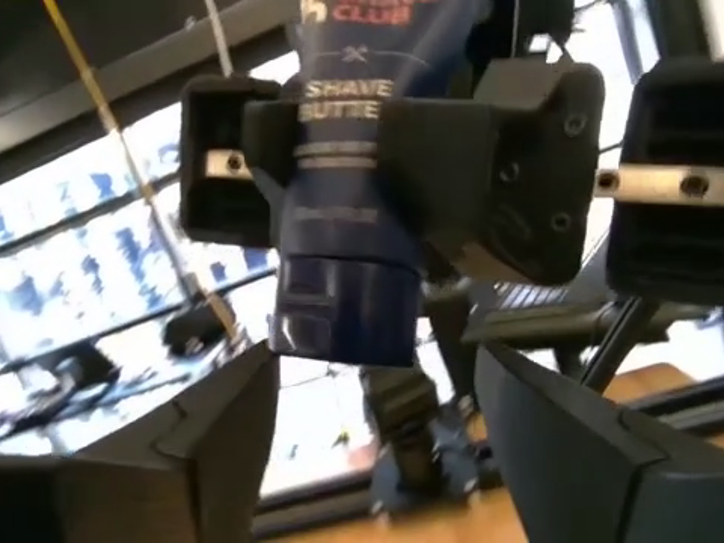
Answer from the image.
**Check which of pixel column 661, row 76 and pixel column 9, row 107 is farther from the camera.**
pixel column 9, row 107

**What distance is pixel column 231, row 346 from the camera at in centimeters?**
211.5 centimetres

**Camera distance of pixel column 530, row 237 in centimeters?**
13.4 centimetres

**Out of pixel column 453, row 208 and pixel column 20, row 382, which one is the farther away?**
pixel column 20, row 382

